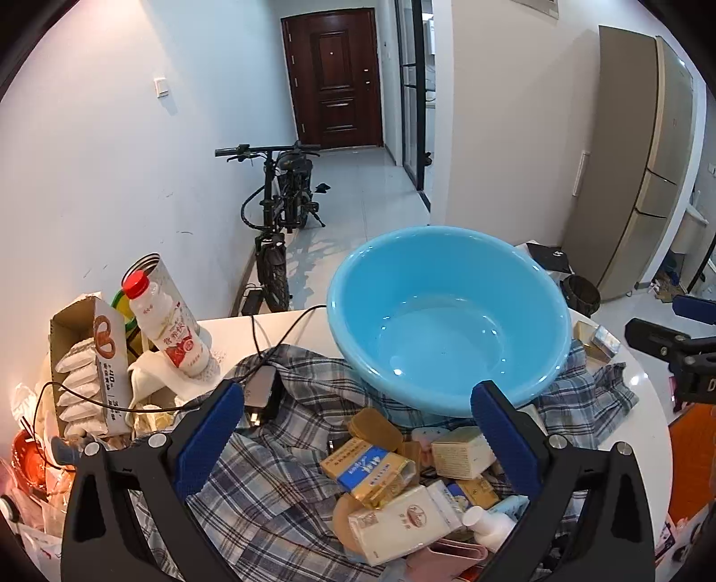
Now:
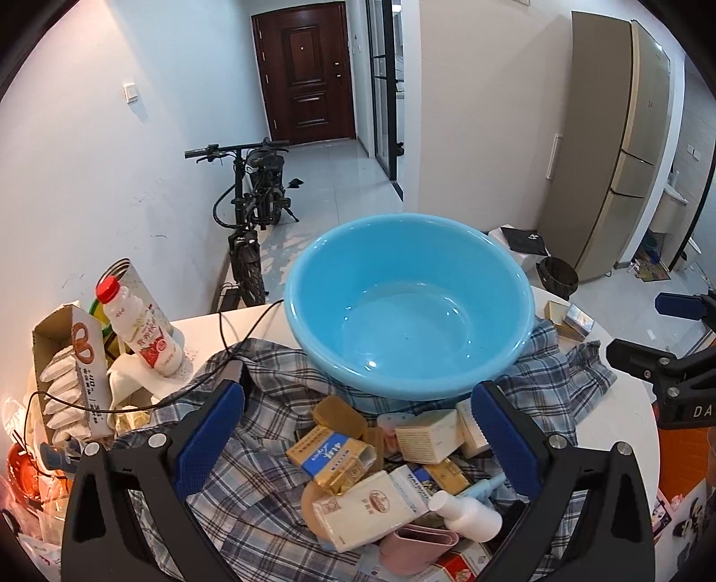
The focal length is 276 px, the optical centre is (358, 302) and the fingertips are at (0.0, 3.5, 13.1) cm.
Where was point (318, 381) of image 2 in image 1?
[355, 392]
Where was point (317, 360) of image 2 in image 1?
[358, 370]
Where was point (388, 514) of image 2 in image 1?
[424, 529]
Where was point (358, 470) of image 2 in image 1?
[398, 485]
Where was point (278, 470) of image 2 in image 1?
[309, 481]
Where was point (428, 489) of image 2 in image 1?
[461, 505]
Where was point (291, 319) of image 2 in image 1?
[334, 327]
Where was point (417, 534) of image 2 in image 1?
[449, 549]
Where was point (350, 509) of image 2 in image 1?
[387, 523]
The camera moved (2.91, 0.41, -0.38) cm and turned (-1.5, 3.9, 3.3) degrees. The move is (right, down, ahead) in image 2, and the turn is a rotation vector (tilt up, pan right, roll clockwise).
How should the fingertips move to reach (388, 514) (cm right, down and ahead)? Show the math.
Same point in image 1: (424, 529)
Lens distortion: too large to triangulate
Estimated depth ≈ 18.2 cm
Right of the camera ≈ 2.6 cm
Down from the camera ≈ 18.0 cm
From the fingertips = (right, down, depth) − fingertips = (2.6, 18.0, 18.2) − (0.0, 3.5, 13.1) = (2.6, 14.5, 5.1) cm
Would the fingertips close on that exact spot? no
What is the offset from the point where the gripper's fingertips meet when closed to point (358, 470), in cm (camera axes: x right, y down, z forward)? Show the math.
Same point in image 1: (398, 485)
Lens distortion: too large to triangulate
Estimated depth ≈ 20.7 cm
Right of the camera ≈ 0.0 cm
Down from the camera ≈ 14.6 cm
From the fingertips = (right, down, depth) − fingertips = (0.0, 14.6, 20.7) − (0.0, 3.5, 13.1) = (0.0, 11.1, 7.6) cm
Would the fingertips close on that exact spot? no
